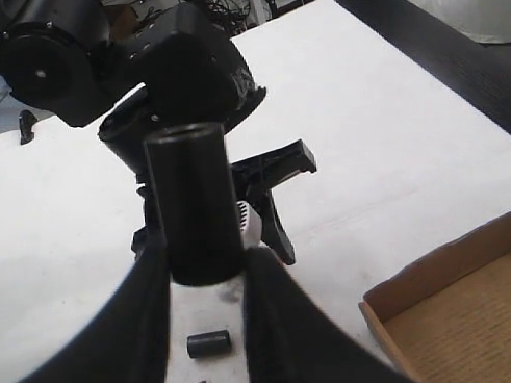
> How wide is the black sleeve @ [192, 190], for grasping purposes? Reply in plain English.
The physical width of the black sleeve @ [192, 190] comes out to 0.7 inches.
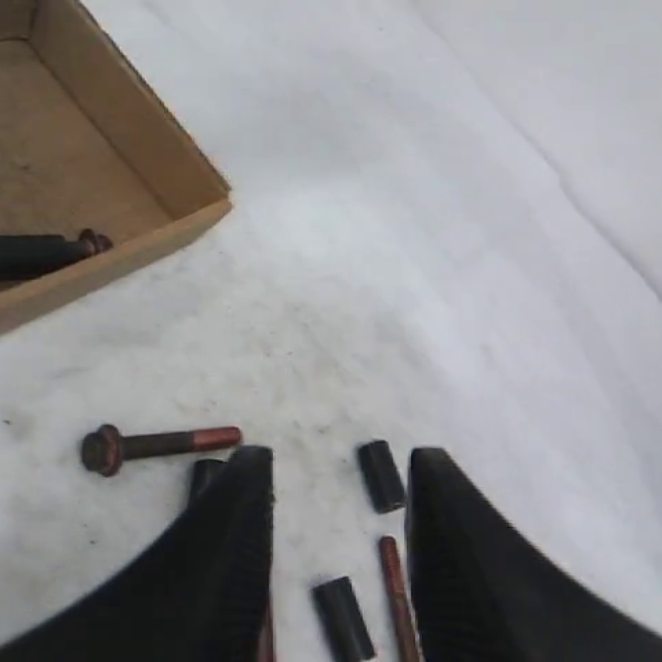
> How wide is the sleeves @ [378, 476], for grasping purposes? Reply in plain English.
The physical width of the sleeves @ [378, 476] comes out to 0.7 inches.
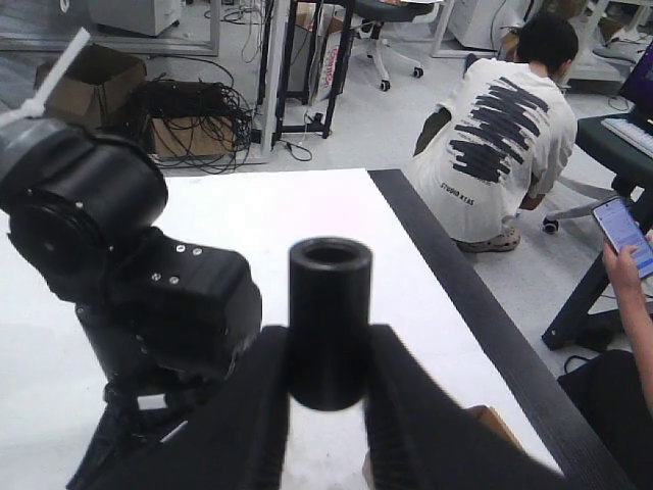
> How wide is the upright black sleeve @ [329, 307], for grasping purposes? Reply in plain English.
The physical width of the upright black sleeve @ [329, 307] comes out to 0.7 inches.
